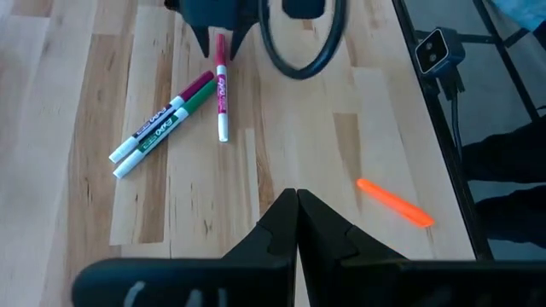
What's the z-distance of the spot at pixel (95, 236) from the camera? Approximately 23.4cm
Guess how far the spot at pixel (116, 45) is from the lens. Approximately 30.6cm
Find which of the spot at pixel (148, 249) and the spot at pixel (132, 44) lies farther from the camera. The spot at pixel (132, 44)
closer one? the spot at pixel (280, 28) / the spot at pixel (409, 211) The spot at pixel (409, 211)
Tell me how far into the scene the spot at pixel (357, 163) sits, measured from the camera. Approximately 30.7cm
